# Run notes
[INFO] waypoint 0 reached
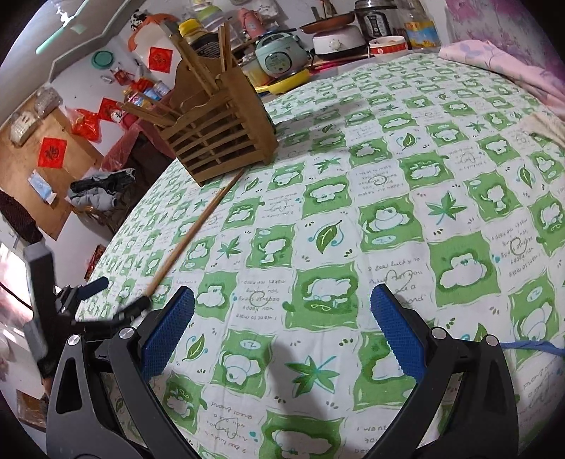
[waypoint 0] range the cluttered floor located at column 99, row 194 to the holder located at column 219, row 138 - 185.6 cm
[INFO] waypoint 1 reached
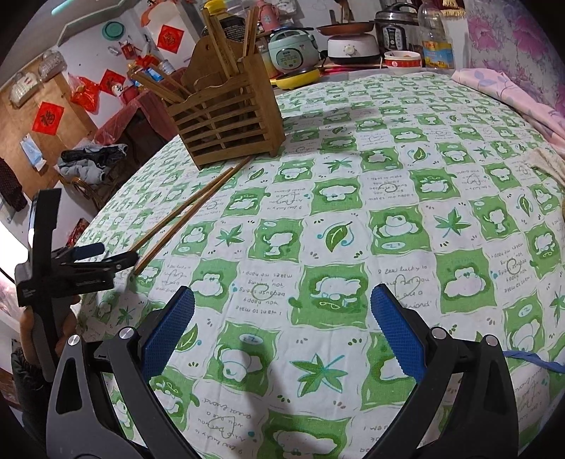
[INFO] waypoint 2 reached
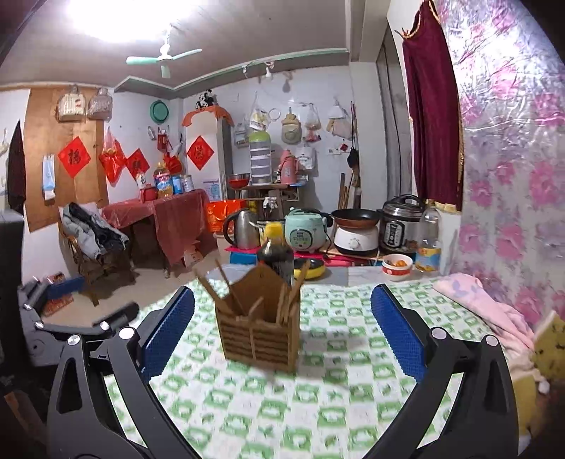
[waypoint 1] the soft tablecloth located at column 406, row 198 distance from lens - 15.7 cm
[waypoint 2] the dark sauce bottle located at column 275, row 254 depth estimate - 40.2 cm
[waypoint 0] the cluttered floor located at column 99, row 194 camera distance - 136.3 cm
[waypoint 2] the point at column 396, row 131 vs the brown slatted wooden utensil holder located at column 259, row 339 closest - the brown slatted wooden utensil holder located at column 259, row 339
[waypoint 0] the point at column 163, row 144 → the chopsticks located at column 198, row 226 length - 172.7 cm
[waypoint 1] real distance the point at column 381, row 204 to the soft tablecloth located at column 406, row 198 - 2.4 cm
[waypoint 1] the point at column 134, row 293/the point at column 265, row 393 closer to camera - the point at column 265, row 393
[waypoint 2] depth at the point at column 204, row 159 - 249.2 cm
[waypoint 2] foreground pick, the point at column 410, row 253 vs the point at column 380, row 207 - the point at column 410, row 253
